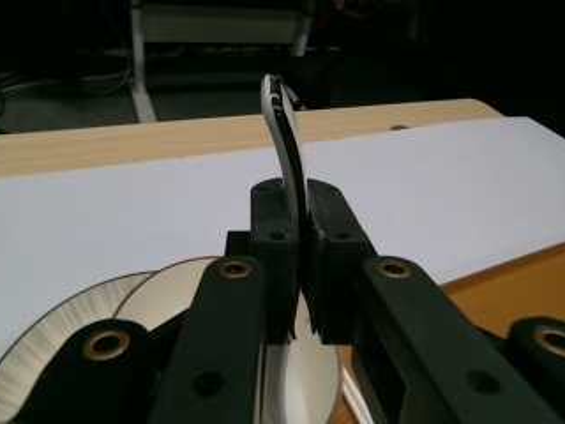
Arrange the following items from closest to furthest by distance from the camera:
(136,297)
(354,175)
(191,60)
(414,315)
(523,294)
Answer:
(414,315)
(136,297)
(523,294)
(354,175)
(191,60)

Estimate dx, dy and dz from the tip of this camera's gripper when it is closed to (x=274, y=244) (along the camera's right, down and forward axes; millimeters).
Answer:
(-7, 1, -29)

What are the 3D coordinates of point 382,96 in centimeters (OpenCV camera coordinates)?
(28.8, -33.6, 112.1)

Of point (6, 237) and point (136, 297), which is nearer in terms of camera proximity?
point (136, 297)

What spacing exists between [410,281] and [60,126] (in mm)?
1664

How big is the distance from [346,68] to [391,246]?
999 mm

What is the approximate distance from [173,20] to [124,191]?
143.9 centimetres

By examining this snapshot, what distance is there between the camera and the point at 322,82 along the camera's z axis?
3.249 ft

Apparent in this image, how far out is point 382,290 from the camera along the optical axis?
0.070 meters

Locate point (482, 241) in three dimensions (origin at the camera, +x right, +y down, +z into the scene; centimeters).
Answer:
(20.2, 2.9, 39.4)

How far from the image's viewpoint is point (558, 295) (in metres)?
0.354

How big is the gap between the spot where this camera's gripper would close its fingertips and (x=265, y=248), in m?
0.031

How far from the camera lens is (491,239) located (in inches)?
15.71

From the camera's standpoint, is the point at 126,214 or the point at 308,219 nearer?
the point at 308,219

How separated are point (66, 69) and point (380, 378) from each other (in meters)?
1.909

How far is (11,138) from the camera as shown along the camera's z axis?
15.74 inches

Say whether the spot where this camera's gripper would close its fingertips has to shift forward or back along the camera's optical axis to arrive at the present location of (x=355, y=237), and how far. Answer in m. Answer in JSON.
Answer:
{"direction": "back", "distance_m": 0.030}

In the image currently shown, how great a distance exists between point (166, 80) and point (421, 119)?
149.3 centimetres

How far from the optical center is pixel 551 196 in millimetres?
485

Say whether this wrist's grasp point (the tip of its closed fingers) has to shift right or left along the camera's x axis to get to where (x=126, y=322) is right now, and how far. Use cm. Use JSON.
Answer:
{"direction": "left", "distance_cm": 3.2}

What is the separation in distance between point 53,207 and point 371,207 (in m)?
0.299

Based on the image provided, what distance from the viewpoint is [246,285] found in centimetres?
7.0

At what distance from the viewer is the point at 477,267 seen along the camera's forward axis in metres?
0.365

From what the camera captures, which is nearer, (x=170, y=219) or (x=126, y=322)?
(x=126, y=322)

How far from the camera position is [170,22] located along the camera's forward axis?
1534 millimetres

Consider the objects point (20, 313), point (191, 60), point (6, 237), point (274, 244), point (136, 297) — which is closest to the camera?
point (274, 244)

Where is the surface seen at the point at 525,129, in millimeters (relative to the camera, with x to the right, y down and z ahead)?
(383, -130, 619)
